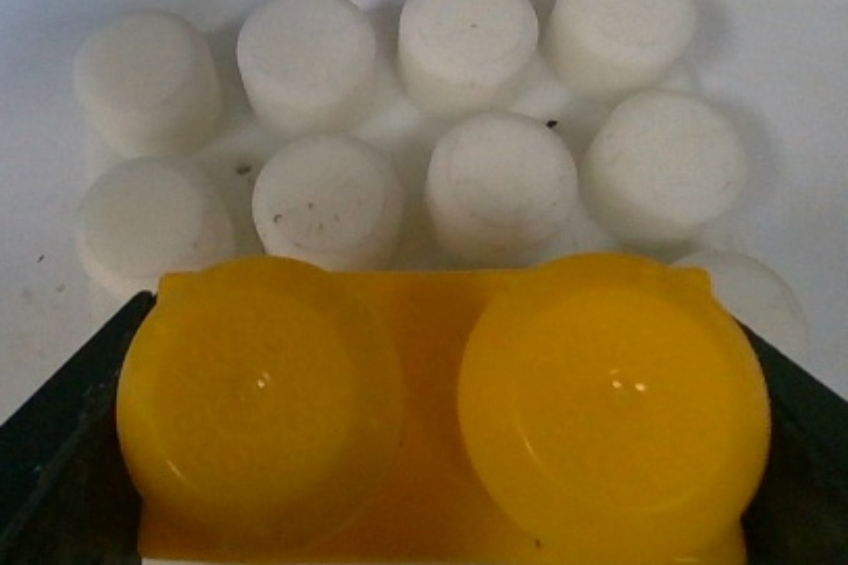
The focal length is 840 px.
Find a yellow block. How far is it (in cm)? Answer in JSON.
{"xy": [563, 413], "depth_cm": 6.9}
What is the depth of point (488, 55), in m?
0.157
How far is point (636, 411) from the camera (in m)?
0.068
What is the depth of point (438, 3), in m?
0.161
